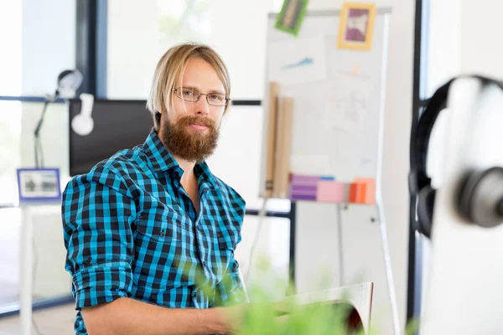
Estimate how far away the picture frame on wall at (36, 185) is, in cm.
291.0
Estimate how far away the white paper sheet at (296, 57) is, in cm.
253.7
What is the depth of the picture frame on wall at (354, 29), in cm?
244.3
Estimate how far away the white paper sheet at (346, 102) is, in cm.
245.9
